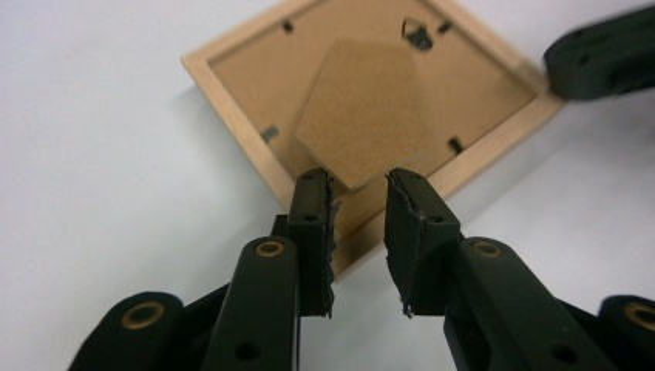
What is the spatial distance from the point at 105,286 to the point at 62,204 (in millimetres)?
50

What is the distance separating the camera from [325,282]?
0.260 ft

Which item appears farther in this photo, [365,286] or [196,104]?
[196,104]

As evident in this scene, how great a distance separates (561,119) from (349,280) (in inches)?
5.13

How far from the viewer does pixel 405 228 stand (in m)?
0.08

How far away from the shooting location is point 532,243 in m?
0.14

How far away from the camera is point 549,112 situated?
13.2cm

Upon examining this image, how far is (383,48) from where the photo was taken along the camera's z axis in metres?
0.15

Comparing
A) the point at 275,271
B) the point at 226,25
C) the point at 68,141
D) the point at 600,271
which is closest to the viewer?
the point at 275,271

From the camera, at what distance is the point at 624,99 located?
6.54 inches

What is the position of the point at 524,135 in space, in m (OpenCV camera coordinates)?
(0.077, -0.020, 0.131)

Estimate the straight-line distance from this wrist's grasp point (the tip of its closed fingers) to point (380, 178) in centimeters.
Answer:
1.4

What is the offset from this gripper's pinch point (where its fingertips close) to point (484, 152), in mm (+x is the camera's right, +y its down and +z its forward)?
(51, -20, 16)

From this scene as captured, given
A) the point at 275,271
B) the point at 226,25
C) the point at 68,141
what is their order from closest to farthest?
the point at 275,271 < the point at 68,141 < the point at 226,25

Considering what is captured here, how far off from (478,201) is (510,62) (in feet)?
0.20

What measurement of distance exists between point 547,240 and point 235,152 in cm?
14.9

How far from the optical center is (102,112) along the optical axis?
0.598ft

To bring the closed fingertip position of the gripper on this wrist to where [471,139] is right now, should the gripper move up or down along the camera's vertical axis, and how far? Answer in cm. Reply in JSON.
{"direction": "up", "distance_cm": 2.6}

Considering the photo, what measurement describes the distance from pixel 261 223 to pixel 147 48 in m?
0.13

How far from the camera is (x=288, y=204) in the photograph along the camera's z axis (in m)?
0.11

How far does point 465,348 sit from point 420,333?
73 millimetres

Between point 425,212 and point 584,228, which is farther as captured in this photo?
point 584,228

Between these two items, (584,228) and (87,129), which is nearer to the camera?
(584,228)

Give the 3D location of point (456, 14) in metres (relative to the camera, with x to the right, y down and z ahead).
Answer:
(0.059, -0.079, 0.153)

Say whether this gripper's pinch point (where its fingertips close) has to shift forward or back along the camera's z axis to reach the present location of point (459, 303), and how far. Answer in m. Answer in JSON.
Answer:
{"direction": "back", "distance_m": 0.042}

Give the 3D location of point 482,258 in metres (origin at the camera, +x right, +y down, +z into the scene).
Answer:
(0.031, 0.015, 0.067)

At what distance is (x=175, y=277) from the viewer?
14.8 centimetres
